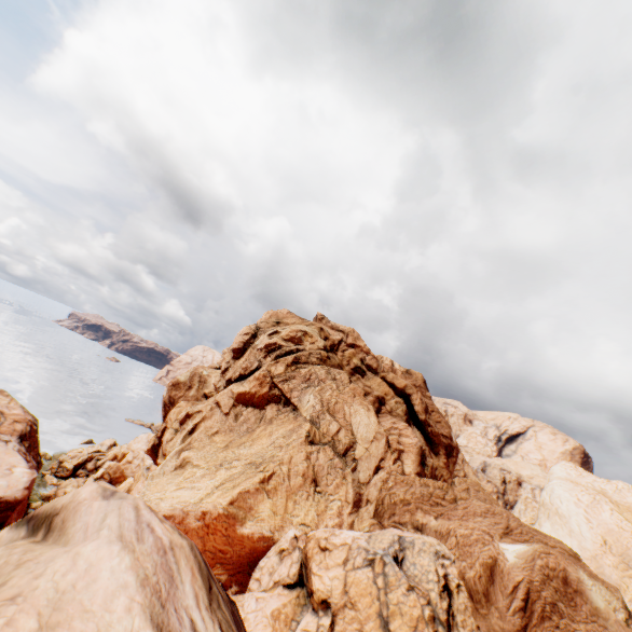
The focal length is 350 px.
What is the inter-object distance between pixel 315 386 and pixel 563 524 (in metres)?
24.1

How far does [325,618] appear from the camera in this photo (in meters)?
19.8

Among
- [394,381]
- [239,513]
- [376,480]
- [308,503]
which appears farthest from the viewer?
[394,381]

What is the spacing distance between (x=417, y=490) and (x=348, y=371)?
14953 millimetres

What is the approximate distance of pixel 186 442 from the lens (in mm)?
31586

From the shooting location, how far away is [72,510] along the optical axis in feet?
6.82

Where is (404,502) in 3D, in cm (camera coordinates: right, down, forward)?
(742, 1580, 2896)

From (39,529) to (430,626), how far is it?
2468 centimetres

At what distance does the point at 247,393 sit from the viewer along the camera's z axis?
34562mm

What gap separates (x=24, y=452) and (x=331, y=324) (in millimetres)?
34267

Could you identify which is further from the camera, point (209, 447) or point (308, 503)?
point (209, 447)

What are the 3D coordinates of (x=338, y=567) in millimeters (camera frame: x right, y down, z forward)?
(1375, 15927, 21674)

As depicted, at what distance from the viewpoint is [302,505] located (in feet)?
90.8

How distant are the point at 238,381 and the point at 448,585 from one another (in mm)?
24523

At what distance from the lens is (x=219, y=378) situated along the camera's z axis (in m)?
39.8

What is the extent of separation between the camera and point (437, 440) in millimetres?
42061

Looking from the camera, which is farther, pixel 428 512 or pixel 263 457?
pixel 263 457

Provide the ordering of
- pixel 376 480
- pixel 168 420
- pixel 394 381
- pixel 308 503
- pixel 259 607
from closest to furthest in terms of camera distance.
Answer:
pixel 259 607, pixel 308 503, pixel 376 480, pixel 168 420, pixel 394 381

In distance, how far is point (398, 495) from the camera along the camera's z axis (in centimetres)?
2975

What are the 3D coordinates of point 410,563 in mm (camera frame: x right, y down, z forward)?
(5898, 15680, 21719)

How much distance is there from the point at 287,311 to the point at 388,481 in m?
23.0

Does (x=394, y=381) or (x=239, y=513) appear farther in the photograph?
(x=394, y=381)

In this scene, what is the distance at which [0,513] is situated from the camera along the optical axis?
28.3m
